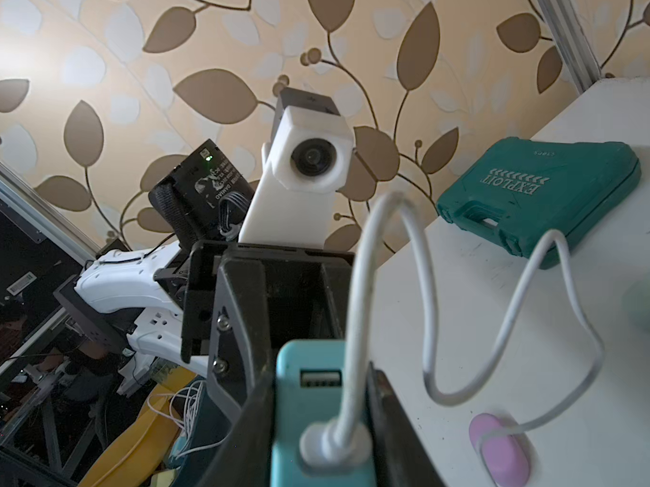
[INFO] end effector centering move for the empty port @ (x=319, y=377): Right: 0.000 m and up: 0.010 m
